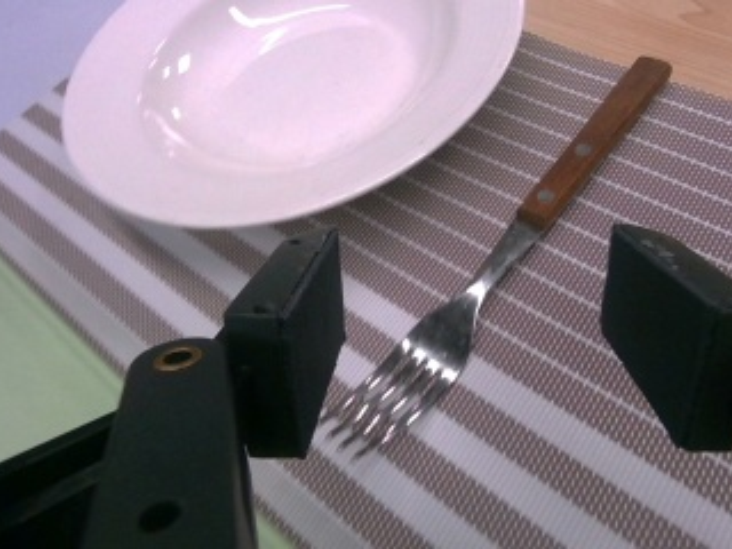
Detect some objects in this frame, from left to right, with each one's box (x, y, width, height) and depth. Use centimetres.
- white plate: [62, 0, 462, 226], 24.3 cm
- fork with wooden handle: [320, 57, 350, 401], 17.4 cm

